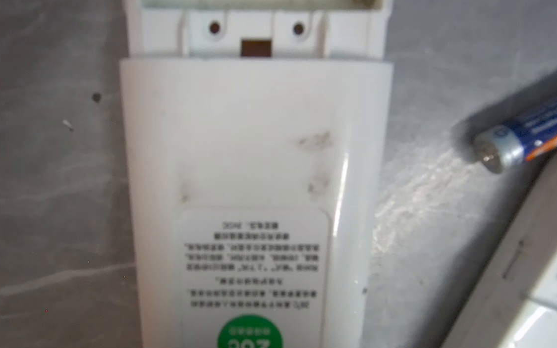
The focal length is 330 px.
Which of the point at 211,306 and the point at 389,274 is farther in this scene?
the point at 389,274

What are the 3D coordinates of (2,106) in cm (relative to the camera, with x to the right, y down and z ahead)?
(-6.8, -1.5, 7.7)

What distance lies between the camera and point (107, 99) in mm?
79

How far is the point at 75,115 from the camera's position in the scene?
3.12 inches

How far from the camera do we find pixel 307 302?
0.073m

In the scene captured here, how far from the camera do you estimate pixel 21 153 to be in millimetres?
80

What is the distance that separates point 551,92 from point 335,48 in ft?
0.190

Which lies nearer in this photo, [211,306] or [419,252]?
[211,306]

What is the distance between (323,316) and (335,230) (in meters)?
0.019

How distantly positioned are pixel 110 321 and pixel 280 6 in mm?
91

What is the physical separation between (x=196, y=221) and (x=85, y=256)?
0.043m

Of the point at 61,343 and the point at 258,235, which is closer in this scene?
the point at 258,235

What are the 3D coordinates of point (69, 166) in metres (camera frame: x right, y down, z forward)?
(-0.054, -0.002, 0.082)

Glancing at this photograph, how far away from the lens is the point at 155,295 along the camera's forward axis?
0.072 metres

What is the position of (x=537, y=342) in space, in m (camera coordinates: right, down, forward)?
(0.062, 0.038, 0.083)

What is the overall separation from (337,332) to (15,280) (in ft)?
0.293

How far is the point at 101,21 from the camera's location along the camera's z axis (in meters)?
0.075

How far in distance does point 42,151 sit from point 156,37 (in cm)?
4.4

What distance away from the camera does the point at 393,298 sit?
0.097m

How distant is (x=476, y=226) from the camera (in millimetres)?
94

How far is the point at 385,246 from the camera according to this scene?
93 mm
